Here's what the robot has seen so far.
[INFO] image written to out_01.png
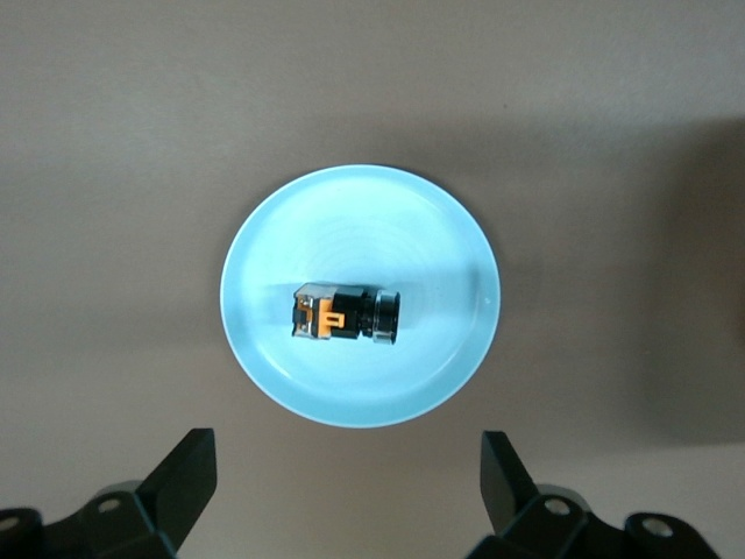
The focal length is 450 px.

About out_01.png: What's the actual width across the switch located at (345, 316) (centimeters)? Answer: 3.6 centimetres.
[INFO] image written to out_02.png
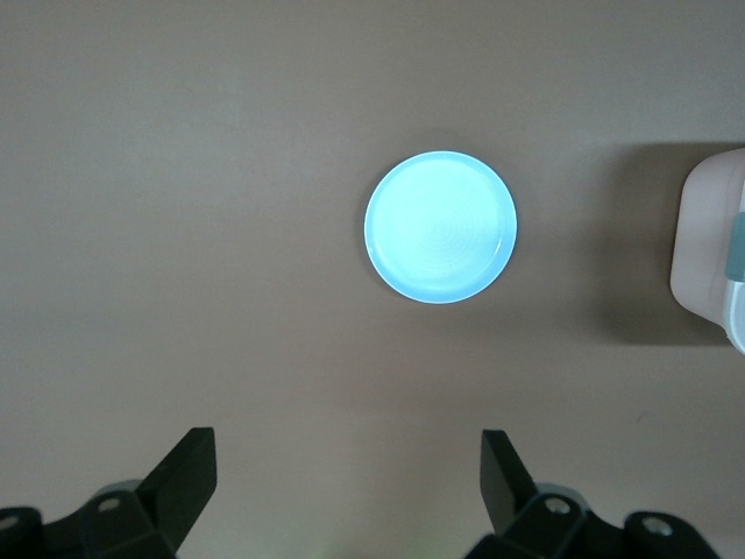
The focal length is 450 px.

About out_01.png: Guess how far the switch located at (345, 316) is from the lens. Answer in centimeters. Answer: 28.1 centimetres.
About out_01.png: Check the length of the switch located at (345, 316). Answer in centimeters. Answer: 6.6 centimetres.
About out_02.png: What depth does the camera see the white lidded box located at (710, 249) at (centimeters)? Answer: 48.2 centimetres.
